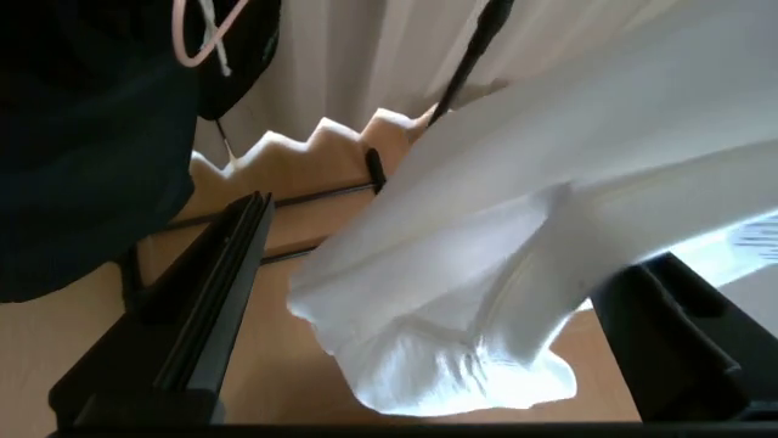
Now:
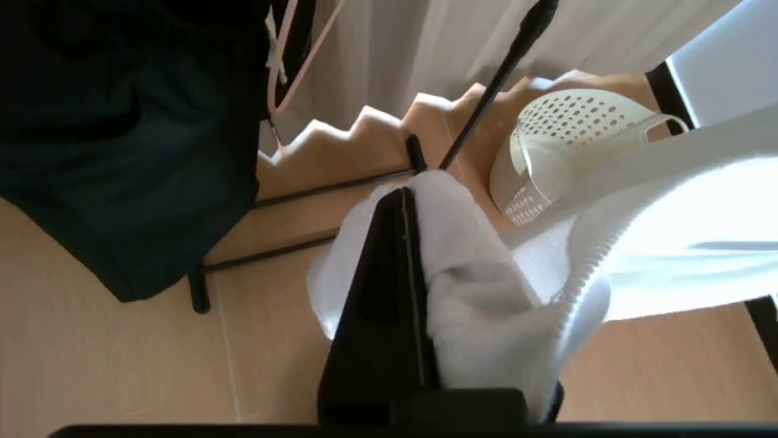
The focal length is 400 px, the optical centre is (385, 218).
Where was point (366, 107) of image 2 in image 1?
[324, 119]
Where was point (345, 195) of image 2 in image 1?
[304, 209]
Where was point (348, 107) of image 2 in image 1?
[305, 118]
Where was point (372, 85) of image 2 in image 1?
[330, 97]
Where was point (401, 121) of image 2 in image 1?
[360, 134]
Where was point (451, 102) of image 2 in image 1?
[412, 120]
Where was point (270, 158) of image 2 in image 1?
[220, 170]
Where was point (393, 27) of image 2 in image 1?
[350, 34]
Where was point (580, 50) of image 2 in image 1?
[535, 69]
